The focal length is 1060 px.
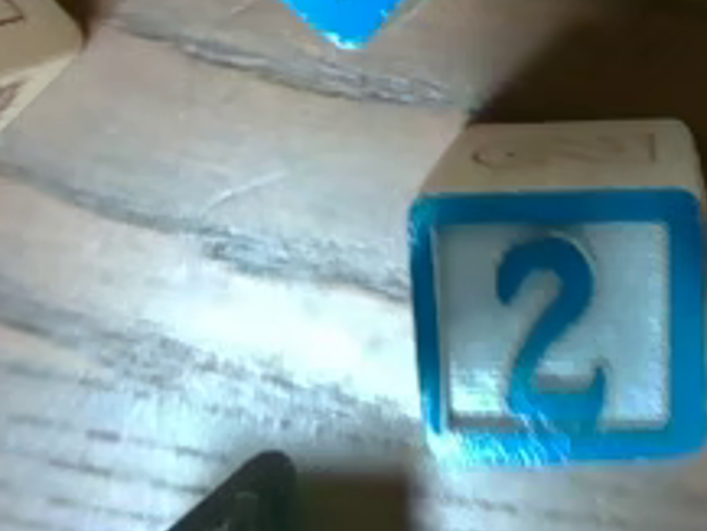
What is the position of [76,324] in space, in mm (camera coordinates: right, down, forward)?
(-36, 7, 156)

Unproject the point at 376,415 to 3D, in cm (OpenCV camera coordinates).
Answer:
(0.4, 2.0, 15.0)

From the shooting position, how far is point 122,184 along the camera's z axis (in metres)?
0.15

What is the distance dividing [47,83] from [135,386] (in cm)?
4.3

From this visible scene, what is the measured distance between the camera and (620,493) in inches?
5.75

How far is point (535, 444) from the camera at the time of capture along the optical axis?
11.2cm

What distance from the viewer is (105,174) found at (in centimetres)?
14.7

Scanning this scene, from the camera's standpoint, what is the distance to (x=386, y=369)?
0.15m

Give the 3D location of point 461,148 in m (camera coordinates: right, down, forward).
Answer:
(0.013, -0.014, 0.125)

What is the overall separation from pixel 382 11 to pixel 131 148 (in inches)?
2.16

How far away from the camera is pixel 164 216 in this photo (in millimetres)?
147

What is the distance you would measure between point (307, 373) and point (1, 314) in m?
0.04

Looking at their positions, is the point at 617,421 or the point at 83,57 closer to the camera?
the point at 617,421

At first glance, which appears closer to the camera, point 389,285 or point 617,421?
point 617,421

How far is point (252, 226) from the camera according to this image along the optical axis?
0.14 metres

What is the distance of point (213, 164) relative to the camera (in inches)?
5.62

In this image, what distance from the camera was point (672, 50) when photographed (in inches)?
4.85

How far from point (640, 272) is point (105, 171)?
2.97 inches

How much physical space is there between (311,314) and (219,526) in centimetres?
6.8

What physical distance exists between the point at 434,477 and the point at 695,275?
0.06 meters
